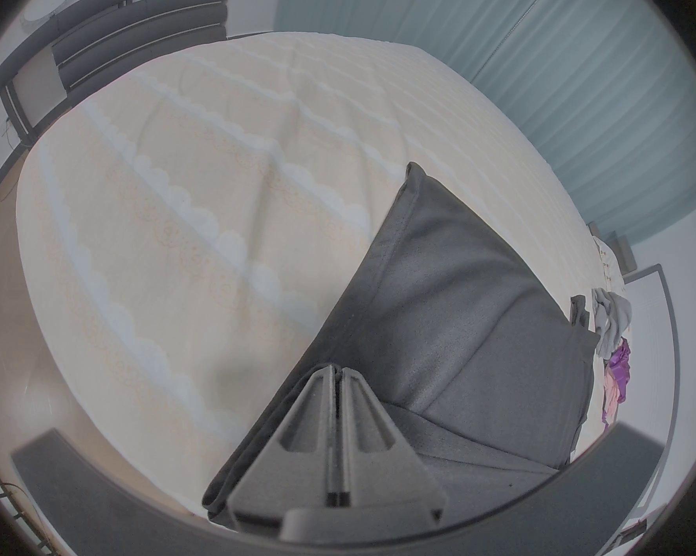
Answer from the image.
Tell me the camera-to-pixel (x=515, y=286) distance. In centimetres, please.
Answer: The camera is separated from pixel (x=515, y=286) by 19.1 centimeters.
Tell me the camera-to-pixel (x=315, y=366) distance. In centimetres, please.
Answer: The camera is separated from pixel (x=315, y=366) by 10.4 centimeters.
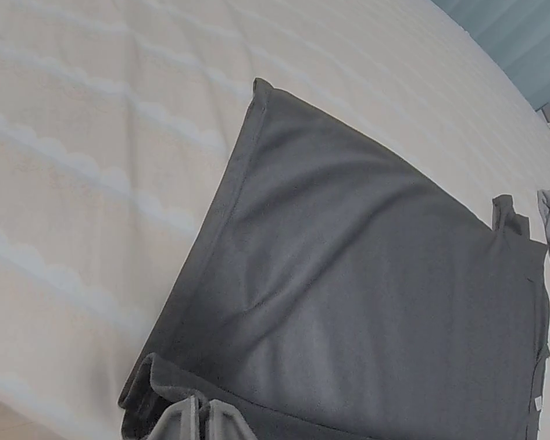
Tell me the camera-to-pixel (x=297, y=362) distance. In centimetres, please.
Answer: The camera is separated from pixel (x=297, y=362) by 19.9 centimeters.
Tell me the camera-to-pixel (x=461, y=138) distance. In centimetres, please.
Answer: The camera is separated from pixel (x=461, y=138) by 48.6 centimeters.
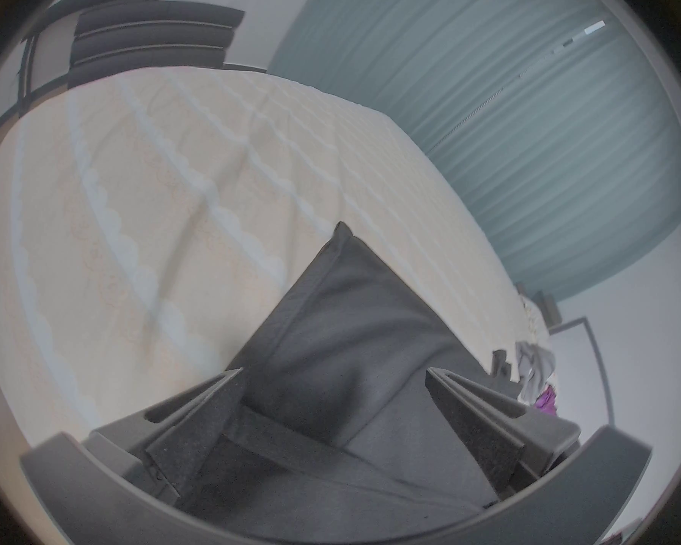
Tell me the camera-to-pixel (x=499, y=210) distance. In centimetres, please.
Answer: The camera is separated from pixel (x=499, y=210) by 115.6 centimeters.
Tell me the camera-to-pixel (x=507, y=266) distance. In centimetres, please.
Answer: The camera is separated from pixel (x=507, y=266) by 134.2 centimeters.
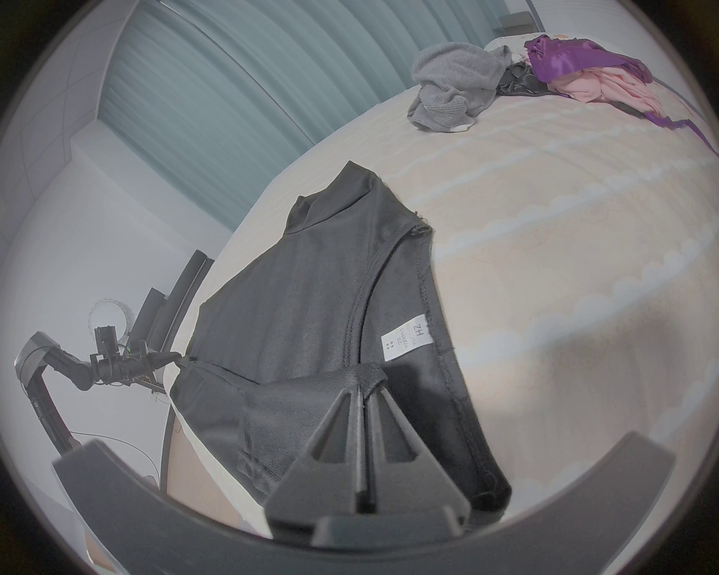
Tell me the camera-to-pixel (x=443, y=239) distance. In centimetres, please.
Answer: The camera is separated from pixel (x=443, y=239) by 14.1 centimeters.
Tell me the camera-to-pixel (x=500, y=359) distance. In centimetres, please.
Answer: The camera is separated from pixel (x=500, y=359) by 8.3 centimeters.
